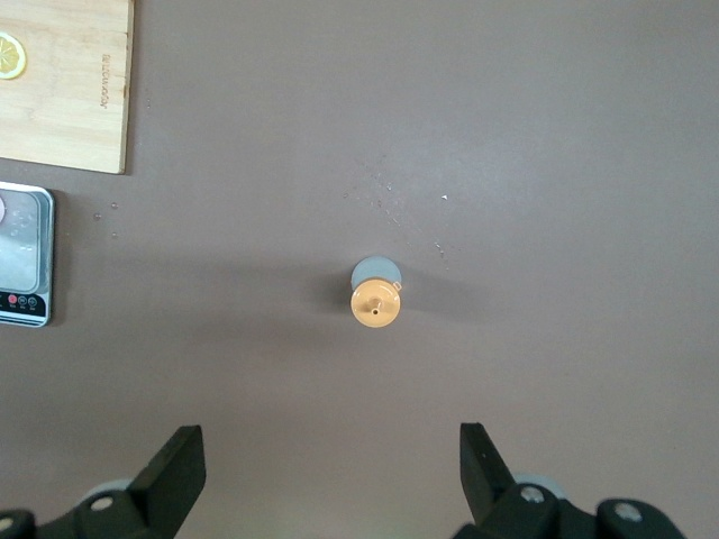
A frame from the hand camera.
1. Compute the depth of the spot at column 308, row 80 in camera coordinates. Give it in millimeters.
590
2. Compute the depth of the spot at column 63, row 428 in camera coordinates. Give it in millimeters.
677
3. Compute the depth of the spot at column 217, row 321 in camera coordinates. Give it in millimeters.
643
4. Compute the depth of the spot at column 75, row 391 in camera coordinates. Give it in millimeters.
667
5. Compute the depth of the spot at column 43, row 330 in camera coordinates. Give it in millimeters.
655
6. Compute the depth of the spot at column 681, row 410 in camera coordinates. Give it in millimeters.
636
